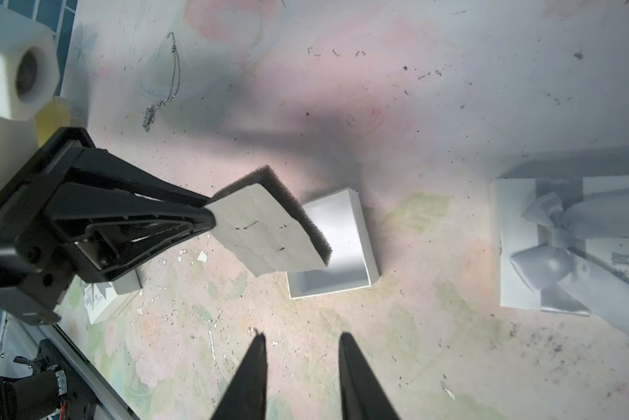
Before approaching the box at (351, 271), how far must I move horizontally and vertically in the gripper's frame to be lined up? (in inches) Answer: Move the gripper 1.8in to the right and 2.8in down.
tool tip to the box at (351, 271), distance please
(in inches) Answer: The fingertips are 5.6in from the box at (351, 271).
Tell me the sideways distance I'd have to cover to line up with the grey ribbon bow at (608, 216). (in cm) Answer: I'd say 17.0cm to the right.
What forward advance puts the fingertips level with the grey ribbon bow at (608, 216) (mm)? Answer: Close to 63mm.
